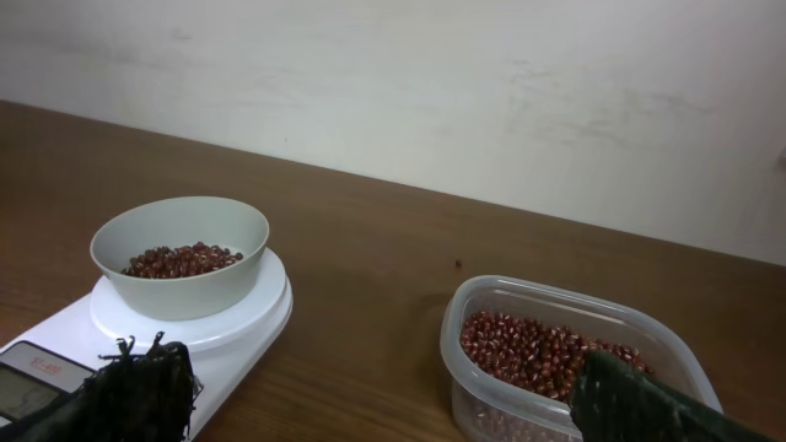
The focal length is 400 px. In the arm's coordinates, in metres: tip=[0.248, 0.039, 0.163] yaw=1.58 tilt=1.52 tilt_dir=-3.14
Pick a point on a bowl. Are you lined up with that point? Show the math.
Bowl: at (173, 222)
Going straight down, the gripper lands: below the image
Gap right in the image ≈ -0.177 m
Gap up in the image ≈ 0.231 m
Image right, in the arm's axes = (cos(yaw), sin(yaw)) = (cos(1.58), sin(1.58)) = (-0.009, 1.000)
Image up, in the arm's axes = (-sin(yaw), cos(yaw)) = (-1.000, -0.009)
Move = gap right · image right + gap up · image up = -0.177 · (-0.009, 1.000) + 0.231 · (-1.000, -0.009) = (-0.229, -0.179) m
New position = tip + move = (0.248, 0.039) + (-0.229, -0.179) = (0.019, -0.140) m
Length of the move = √((-0.229)² + (-0.179)²) = 0.291 m
Lined up (within 0.02 m)? 0.291 ≥ 0.02, so no
